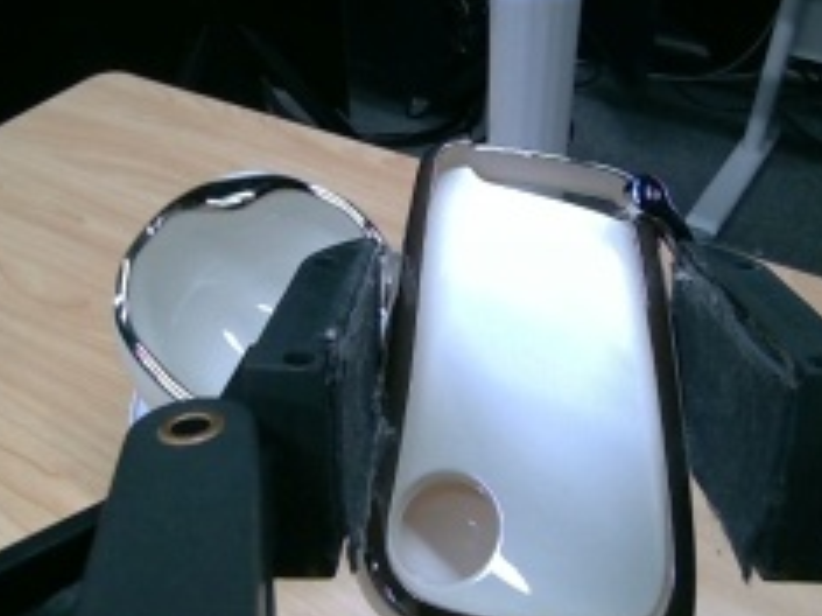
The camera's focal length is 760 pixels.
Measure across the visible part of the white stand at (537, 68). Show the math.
Real size ~ 1.9 cm
Opposite edges: (492, 67), (572, 70)
Apparent size = sqrt((572 - 492)**2 + (70 - 67)**2) = 80 px
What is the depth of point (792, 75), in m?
1.997
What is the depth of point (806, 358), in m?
0.074
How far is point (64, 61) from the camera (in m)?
1.319
